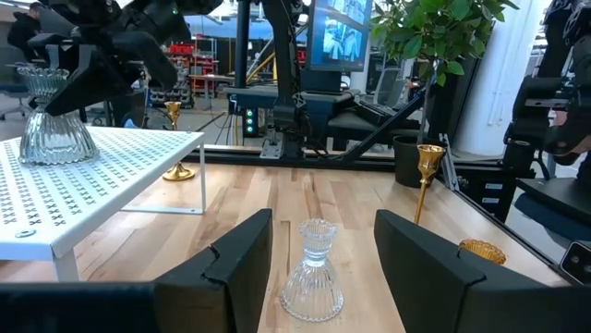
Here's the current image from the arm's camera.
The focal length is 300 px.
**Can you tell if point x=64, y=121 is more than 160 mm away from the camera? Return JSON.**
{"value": true}

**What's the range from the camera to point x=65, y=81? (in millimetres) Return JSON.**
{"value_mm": 279}

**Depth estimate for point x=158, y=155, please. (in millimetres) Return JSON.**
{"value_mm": 358}

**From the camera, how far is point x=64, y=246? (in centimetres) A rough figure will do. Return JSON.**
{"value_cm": 19}

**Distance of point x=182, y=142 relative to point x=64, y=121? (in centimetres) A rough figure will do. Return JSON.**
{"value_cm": 14}

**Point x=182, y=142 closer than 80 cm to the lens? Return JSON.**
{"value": true}

